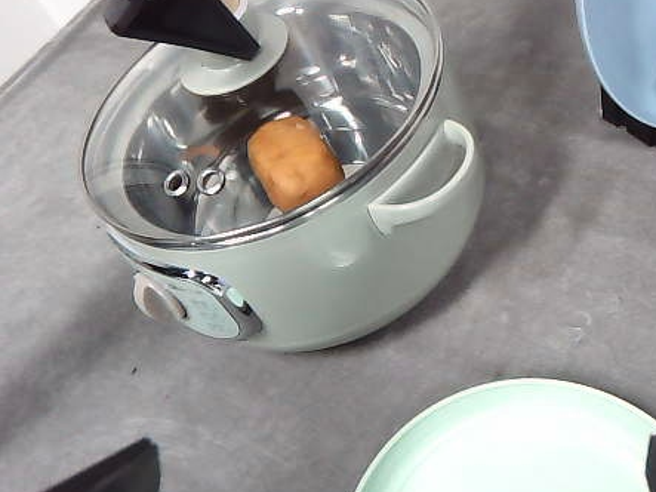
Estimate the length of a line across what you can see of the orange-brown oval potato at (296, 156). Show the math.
True size ≈ 4.9 cm
Edges: (259, 178), (323, 141)
Apparent size = √((323 − 259)² + (178 − 141)²) = 74 px
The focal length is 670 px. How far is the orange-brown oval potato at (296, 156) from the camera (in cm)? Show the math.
Distance from the camera = focal length × true size ÷ apparent size = 670 × 4.9 ÷ 74 = 44.4 cm
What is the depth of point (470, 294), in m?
0.458
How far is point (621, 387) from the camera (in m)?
0.392
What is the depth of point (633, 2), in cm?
42.8
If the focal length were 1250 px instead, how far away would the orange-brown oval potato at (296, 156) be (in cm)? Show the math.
Distance from the camera = focal length × true size ÷ apparent size = 1250 × 4.9 ÷ 74 = 82.8 cm
